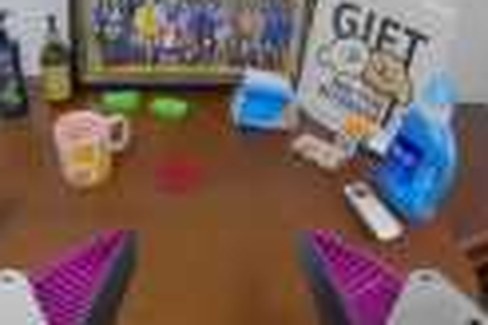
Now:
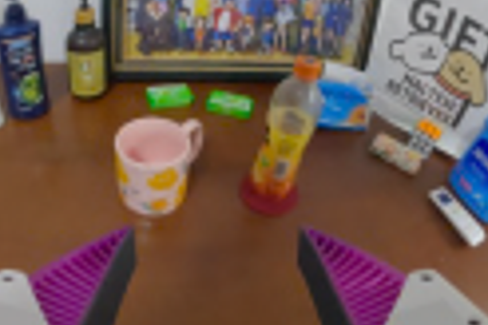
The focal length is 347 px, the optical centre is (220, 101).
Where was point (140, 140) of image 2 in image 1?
[79, 128]
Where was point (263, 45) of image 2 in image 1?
[205, 58]
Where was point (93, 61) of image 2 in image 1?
[60, 72]
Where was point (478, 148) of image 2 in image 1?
[396, 144]
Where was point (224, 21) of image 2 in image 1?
[168, 39]
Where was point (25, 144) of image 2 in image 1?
[5, 134]
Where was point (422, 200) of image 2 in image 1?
[337, 194]
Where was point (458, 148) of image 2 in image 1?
[386, 146]
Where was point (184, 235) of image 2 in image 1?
[101, 200]
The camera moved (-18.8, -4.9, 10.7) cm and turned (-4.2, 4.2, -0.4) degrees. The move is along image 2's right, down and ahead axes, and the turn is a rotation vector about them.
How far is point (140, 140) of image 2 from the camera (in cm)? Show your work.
Match in image 1: (79, 128)
Lens distortion: too large to triangulate
Estimated depth ≈ 46.2 cm
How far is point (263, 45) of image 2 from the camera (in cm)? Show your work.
Match in image 1: (205, 58)
Lens distortion: small
Corrected for the turn = (205, 58) rotated by (4.2, -4.2, 0.4) degrees = (179, 31)
Disparity in x = 179 − 263 = -84 px
Pixels from centre = 179 − 220 = -41 px
Depth = (focal length × move right − pixels from centre × move ahead) ÷ disparity = (347 × (-18.8) − (-41) × 10.7) ÷ (-84) = (-6523.6 − (-438.7)) ÷ (-84) = -6084.9 ÷ (-84) = 72.4 cm
